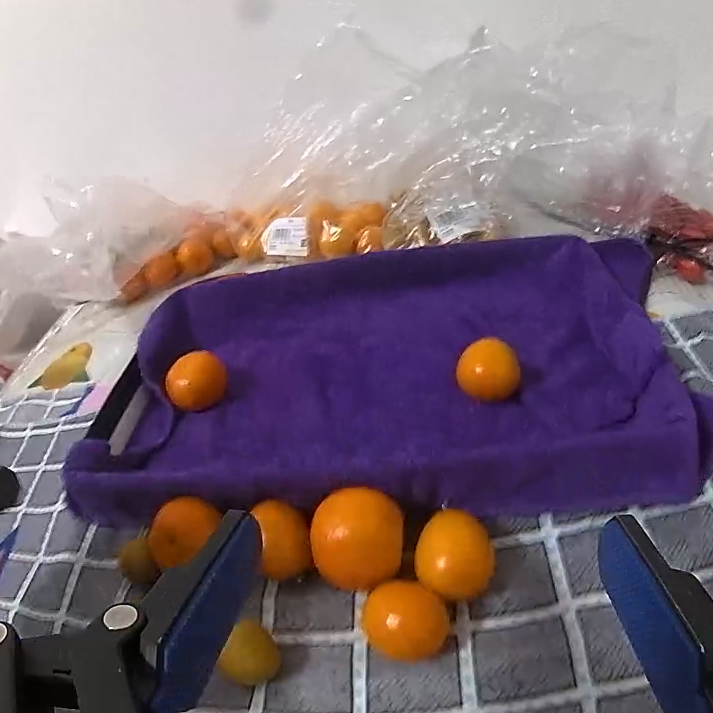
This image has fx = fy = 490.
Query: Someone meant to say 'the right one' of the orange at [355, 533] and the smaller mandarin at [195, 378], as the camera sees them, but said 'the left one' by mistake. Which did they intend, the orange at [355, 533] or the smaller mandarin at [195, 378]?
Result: the orange
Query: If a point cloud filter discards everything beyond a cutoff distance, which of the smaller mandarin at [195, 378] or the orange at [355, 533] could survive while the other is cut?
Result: the orange
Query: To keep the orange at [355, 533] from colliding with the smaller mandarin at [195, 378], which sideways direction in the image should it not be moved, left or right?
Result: left
